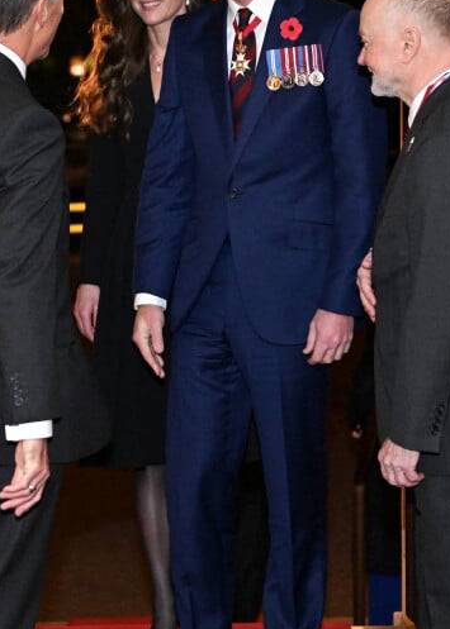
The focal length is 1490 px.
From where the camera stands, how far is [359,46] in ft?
11.0

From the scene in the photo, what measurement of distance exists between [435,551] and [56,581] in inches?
141

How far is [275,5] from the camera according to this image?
11.2 feet

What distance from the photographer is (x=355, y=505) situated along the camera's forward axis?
547 cm

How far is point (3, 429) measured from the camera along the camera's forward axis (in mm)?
2644

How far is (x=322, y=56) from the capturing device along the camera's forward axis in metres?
3.34

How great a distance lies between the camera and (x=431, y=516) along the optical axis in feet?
9.32

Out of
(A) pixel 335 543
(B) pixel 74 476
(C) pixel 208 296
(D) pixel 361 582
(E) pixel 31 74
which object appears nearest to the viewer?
(C) pixel 208 296

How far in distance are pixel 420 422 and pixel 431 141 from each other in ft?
1.68

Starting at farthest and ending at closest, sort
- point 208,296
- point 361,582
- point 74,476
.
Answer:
point 74,476
point 361,582
point 208,296

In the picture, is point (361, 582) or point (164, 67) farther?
point (361, 582)

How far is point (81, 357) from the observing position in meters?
2.80

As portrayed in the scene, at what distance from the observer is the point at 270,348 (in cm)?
337

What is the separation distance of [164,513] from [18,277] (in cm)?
151

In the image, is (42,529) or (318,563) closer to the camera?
(42,529)

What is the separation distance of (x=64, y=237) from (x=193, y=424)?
854mm

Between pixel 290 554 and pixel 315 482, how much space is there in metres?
0.18

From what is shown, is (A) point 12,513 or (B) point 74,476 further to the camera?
(B) point 74,476

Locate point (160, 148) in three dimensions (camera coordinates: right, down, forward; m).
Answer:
(-0.15, -0.39, 3.53)

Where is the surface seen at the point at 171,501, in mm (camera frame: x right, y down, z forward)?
(-126, 444, 3521)

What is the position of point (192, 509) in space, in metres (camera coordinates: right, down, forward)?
(-0.08, 0.46, 3.49)

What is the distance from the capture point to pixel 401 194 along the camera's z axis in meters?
2.83

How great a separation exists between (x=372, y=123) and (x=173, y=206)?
52 centimetres
